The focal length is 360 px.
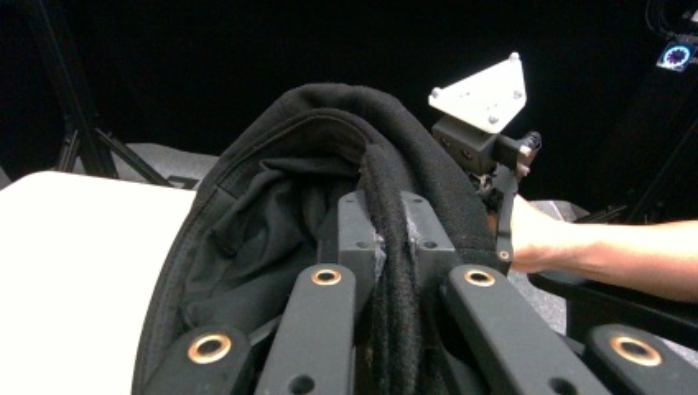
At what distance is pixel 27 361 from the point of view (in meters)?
0.292

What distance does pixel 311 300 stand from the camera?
66 mm

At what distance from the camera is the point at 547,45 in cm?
111.5

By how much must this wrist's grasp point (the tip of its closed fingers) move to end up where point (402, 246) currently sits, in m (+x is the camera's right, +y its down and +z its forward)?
(0.003, 0.004, -0.026)

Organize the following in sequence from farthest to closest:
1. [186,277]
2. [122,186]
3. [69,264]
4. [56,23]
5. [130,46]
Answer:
[130,46]
[56,23]
[122,186]
[69,264]
[186,277]

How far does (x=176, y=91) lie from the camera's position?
1.334 m

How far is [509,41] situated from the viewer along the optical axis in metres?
1.117

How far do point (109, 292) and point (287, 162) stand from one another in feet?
0.950

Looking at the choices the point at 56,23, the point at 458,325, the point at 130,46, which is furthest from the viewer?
the point at 130,46

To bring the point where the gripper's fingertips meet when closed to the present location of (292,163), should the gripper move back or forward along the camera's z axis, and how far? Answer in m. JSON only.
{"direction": "forward", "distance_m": 0.073}

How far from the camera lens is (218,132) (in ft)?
4.682

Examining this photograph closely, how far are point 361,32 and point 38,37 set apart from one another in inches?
38.42

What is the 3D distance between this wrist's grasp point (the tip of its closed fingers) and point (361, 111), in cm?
6.4

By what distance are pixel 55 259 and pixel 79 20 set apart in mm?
1207

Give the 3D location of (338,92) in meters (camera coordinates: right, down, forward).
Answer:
(-0.005, -0.049, 0.166)

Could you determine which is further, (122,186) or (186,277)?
(122,186)

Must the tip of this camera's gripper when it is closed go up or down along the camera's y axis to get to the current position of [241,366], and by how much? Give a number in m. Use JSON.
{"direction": "down", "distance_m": 0.018}

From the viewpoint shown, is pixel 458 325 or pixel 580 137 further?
pixel 580 137

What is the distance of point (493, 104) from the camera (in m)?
0.240

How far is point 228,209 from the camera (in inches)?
7.54

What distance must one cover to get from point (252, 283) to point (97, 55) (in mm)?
1481

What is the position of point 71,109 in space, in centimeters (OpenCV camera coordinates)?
(-96.2, -30.7, 122.8)

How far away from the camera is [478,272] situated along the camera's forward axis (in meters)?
0.075

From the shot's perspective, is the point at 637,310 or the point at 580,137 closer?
the point at 637,310

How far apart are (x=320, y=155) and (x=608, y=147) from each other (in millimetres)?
1465

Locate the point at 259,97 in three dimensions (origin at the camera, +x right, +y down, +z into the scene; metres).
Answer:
(-0.333, -0.369, 1.319)

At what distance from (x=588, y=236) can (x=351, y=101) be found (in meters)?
0.287
